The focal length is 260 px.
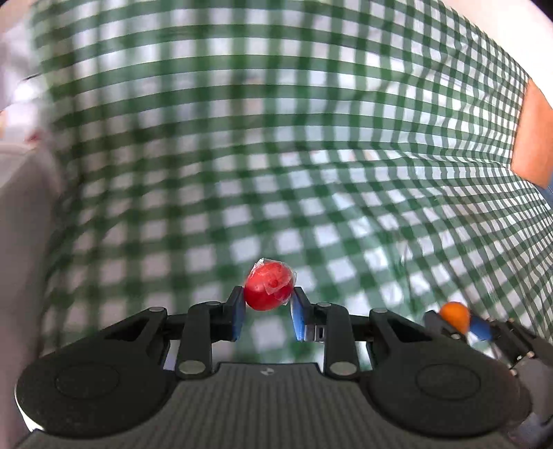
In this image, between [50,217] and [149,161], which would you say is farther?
[149,161]

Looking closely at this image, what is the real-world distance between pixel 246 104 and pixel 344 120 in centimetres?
20.2

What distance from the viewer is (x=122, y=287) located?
27.7 centimetres

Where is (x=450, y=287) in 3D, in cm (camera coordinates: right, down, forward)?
(29.2, 9.2, 33.4)

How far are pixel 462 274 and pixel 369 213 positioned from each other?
20.9 centimetres

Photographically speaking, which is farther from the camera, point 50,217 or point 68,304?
point 50,217

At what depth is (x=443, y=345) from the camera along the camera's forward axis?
61 mm

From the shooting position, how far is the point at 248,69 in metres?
0.374

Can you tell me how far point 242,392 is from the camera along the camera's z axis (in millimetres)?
51

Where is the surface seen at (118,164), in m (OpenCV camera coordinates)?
(-0.272, -0.118, 0.394)

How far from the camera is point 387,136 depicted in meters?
0.513

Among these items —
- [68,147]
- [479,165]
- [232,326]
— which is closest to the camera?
[232,326]

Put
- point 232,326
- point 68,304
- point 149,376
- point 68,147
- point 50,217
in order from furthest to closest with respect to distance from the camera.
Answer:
1. point 68,147
2. point 50,217
3. point 68,304
4. point 232,326
5. point 149,376

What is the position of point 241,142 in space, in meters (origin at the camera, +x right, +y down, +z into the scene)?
(-0.052, -0.162, 0.450)

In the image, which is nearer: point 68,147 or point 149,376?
point 149,376

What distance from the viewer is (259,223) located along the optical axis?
14.37 inches

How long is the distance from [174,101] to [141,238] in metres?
0.233

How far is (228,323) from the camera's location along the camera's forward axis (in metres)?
0.097

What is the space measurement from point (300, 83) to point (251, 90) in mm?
92

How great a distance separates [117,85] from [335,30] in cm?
39.5

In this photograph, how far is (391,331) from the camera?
7.7cm

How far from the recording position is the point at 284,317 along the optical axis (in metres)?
0.289

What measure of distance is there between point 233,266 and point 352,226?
188 mm
